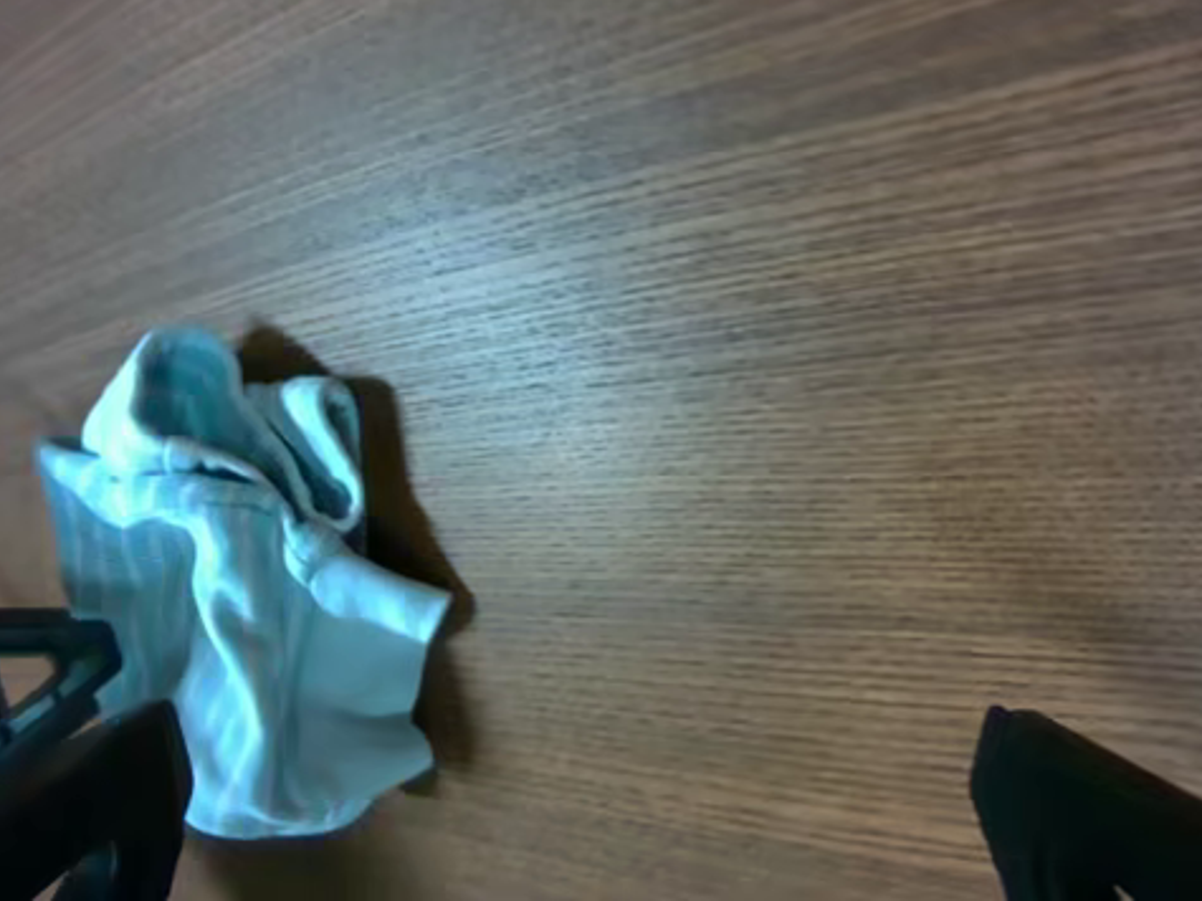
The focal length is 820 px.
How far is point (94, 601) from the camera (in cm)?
24.4
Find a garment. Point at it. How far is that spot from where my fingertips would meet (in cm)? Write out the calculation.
Where the fingertips would meet: pixel (597, 744), depth ≈ 9.5 cm
Garment: pixel (206, 494), depth ≈ 21.4 cm
Forward = object depth − fingertip depth = 21.4 − 9.5 = 11.9 cm
Right of the fingertips ≈ -10.3 cm
Down from the fingertips ≈ -2.1 cm
Total distance = √(forward² + right² + down²) = √(11.9² + (-10.3)² + (-2.1)²) = 15.9 cm
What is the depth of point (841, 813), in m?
0.177
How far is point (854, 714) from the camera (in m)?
0.173
